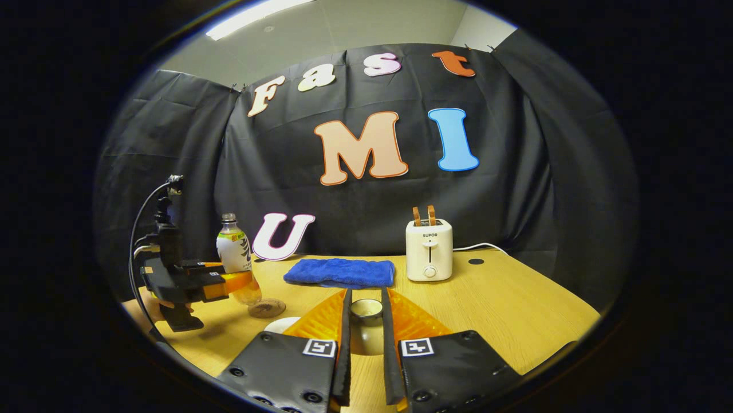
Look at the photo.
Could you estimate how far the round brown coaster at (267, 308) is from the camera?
~330 mm
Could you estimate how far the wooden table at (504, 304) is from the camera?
~257 mm
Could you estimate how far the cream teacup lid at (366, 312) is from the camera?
~113 mm
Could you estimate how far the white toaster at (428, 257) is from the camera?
~442 mm
